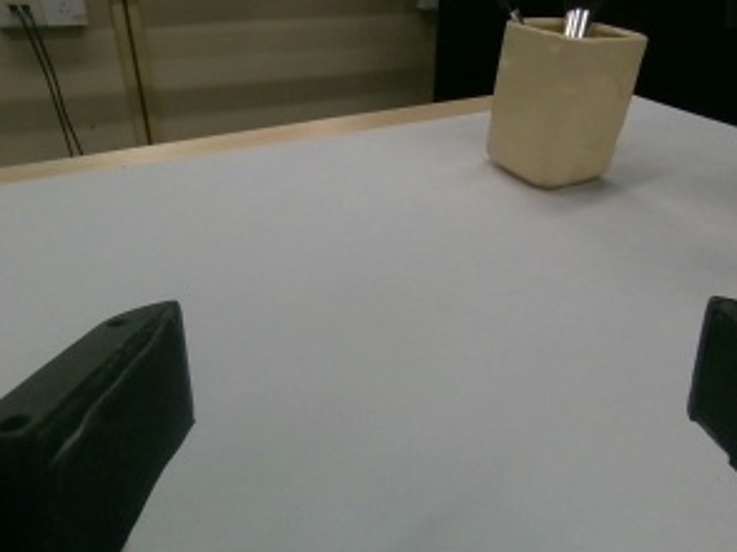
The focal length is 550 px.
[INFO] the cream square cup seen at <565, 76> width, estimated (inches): 4
